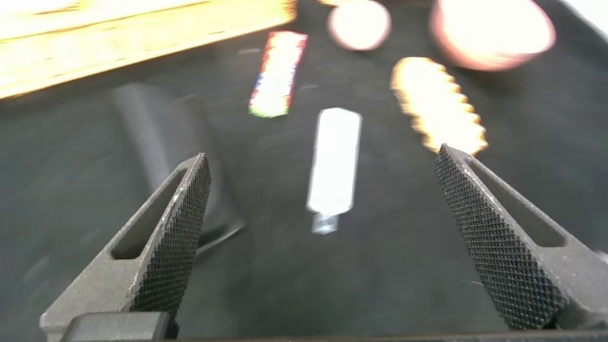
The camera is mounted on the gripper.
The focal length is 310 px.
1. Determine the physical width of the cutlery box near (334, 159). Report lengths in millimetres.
51 millimetres
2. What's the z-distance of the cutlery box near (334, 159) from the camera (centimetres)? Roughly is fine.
Estimated at 33 centimetres.
